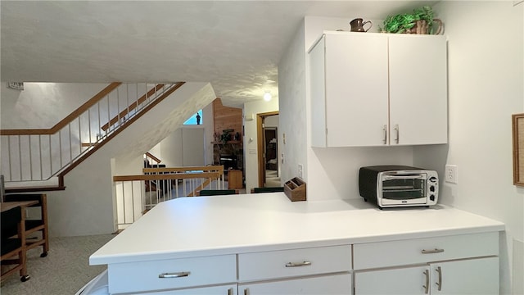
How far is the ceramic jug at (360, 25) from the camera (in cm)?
164.7
